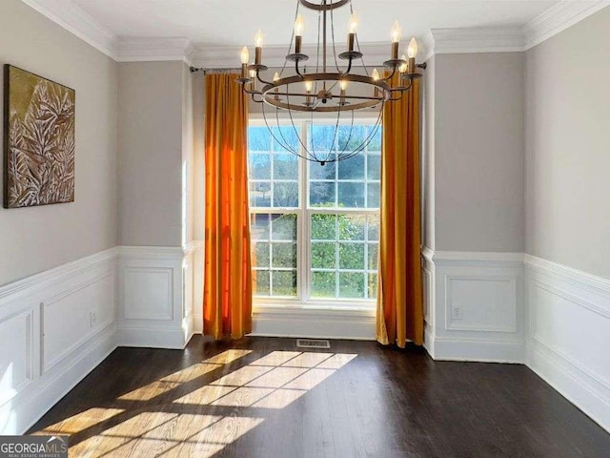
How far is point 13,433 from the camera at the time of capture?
2.42 m

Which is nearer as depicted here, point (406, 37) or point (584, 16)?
point (584, 16)

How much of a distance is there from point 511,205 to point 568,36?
1.28 metres

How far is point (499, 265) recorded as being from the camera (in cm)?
356

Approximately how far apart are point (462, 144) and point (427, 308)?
145cm

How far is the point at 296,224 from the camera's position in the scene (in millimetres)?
4168

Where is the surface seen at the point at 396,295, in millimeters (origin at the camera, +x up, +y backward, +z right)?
(-598, -3869, 822)

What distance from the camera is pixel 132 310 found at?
3.85 meters

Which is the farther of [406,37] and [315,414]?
[406,37]

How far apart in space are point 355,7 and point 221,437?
9.68 feet

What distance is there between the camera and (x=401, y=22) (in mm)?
3336

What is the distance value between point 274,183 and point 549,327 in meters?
2.62

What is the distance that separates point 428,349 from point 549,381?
94cm

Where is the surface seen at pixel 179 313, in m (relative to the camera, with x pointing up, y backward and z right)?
(-0.75, -3.82, -1.12)

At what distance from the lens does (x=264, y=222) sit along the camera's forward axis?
419 centimetres

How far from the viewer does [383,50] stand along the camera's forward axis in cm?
383

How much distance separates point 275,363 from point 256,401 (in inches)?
25.2

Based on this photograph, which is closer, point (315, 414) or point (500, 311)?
point (315, 414)

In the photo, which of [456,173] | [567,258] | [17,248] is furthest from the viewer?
[456,173]

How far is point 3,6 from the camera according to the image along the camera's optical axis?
236 cm

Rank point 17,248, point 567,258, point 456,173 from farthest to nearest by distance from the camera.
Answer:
point 456,173 > point 567,258 > point 17,248

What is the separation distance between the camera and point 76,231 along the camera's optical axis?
3.13 metres

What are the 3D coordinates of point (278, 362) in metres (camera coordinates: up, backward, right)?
(-1.09, -3.52, -0.22)
